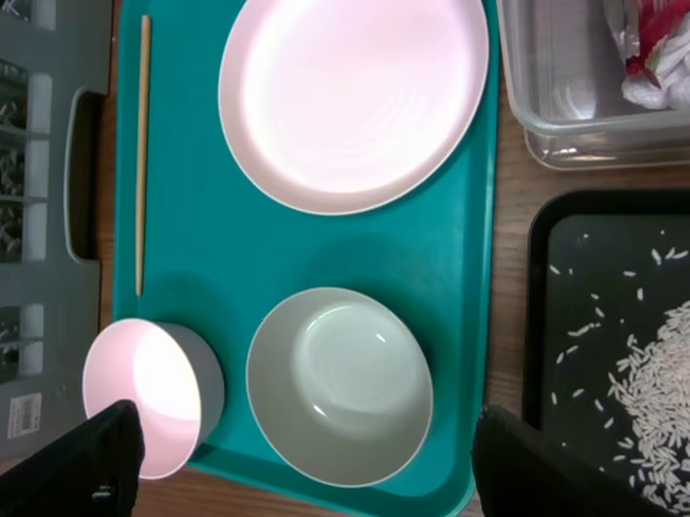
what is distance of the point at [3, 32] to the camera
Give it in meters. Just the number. 0.324
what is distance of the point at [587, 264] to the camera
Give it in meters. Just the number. 0.274
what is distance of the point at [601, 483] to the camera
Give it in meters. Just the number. 0.065
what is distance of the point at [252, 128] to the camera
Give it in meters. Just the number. 0.340
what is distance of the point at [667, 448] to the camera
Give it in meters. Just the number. 0.261
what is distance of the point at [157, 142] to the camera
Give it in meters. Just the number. 0.386
